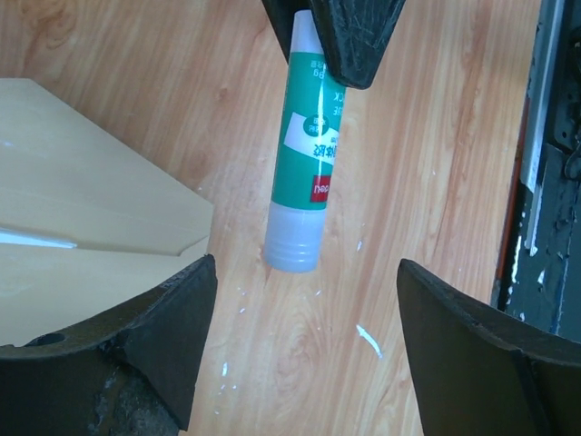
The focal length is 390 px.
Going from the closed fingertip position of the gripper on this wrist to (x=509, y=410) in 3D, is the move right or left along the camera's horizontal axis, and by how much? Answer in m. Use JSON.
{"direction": "right", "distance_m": 0.030}

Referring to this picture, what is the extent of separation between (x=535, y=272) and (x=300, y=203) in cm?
31.9

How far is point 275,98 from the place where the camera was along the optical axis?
0.892 ft

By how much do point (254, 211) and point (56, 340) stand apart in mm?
190

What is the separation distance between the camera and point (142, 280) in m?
0.234

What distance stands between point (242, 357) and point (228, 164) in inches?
4.92

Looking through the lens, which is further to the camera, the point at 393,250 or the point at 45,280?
the point at 393,250

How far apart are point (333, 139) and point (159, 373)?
0.268 ft

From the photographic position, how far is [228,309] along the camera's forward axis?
253 millimetres

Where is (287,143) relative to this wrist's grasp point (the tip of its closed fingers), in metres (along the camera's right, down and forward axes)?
(-0.007, -0.042, -0.025)

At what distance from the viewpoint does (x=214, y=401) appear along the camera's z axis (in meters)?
0.247

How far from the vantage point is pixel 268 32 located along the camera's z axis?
0.273 metres

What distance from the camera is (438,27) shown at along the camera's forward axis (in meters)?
0.325

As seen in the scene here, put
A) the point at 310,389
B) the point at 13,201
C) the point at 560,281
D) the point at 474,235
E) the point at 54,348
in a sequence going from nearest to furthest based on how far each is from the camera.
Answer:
1. the point at 54,348
2. the point at 13,201
3. the point at 310,389
4. the point at 474,235
5. the point at 560,281

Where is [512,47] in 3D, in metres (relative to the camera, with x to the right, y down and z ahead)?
(0.208, -0.159, 0.355)

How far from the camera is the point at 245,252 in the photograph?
25.9 cm

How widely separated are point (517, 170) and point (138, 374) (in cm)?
37.8

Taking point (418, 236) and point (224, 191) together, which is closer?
point (224, 191)

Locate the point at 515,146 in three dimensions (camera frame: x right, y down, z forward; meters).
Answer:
(0.206, -0.066, 0.349)

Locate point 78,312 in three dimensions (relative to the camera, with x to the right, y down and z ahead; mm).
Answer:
(-117, 53, 222)

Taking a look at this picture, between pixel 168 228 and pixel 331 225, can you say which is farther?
pixel 331 225

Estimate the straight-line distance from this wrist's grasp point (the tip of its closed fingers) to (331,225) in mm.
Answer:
135

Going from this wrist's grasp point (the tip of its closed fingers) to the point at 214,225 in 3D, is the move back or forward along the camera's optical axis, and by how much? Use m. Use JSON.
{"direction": "forward", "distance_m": 0.104}

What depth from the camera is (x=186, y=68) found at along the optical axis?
25.3 centimetres

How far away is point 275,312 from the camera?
0.863ft

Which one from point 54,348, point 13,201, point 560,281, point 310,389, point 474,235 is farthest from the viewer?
point 560,281

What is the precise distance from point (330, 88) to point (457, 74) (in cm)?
26.4
